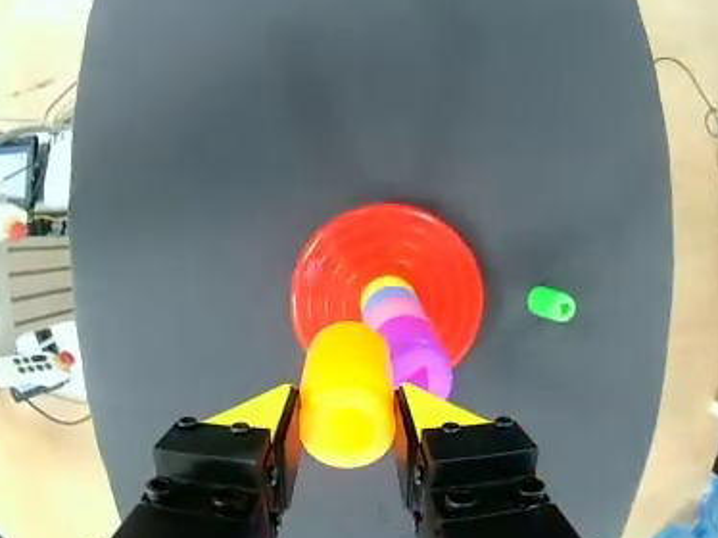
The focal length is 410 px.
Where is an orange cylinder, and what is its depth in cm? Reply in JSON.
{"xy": [348, 396], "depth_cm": 10.5}
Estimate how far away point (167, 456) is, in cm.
7.1
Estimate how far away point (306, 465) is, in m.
0.37
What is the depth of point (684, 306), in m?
1.09
